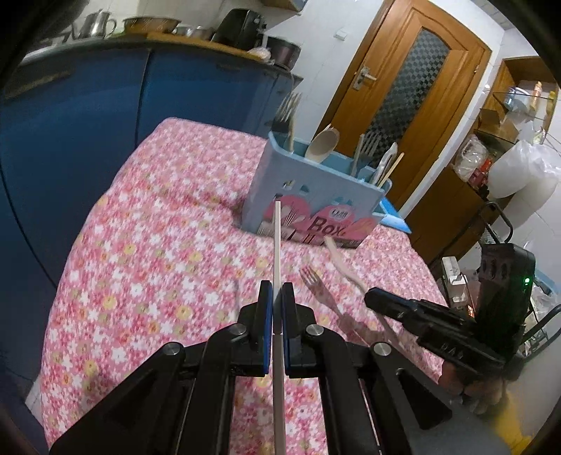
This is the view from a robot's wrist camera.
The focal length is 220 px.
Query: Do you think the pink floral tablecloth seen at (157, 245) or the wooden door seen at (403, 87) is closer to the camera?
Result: That would be the pink floral tablecloth.
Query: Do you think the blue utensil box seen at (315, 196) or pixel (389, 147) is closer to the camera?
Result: That would be the blue utensil box seen at (315, 196).
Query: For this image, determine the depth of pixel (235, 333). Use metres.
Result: Close to 0.076m.
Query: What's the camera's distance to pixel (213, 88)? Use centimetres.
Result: Roughly 61.0cm.
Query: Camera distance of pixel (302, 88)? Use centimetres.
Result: Its depth is about 128.5cm.
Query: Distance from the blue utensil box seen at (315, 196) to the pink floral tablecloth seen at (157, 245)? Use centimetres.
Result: 17.4cm or so.
